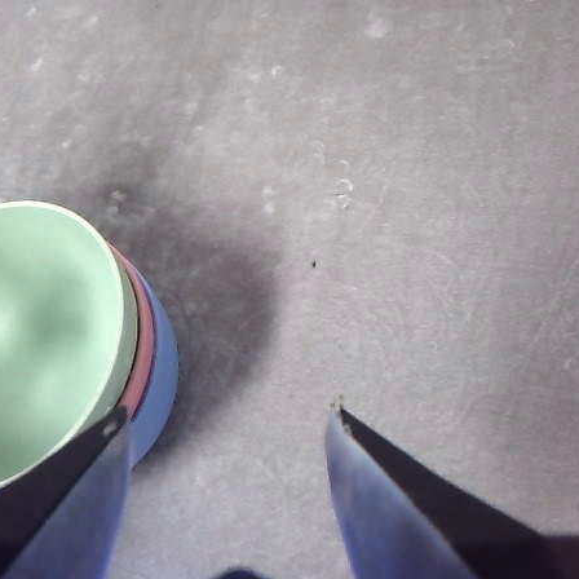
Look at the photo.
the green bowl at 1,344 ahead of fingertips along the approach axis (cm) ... 21.1
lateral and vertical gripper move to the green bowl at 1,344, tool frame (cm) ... left: 13.9 / down: 7.8
